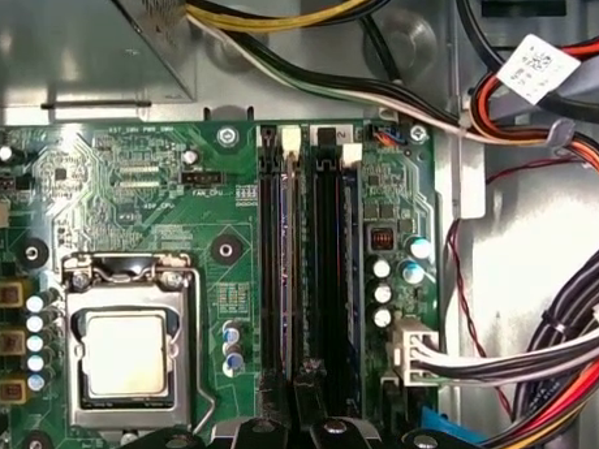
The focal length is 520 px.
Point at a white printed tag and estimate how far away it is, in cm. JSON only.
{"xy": [538, 68], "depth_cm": 12.4}
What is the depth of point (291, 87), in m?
0.21
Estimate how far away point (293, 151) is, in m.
0.18
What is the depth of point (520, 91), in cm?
13.6
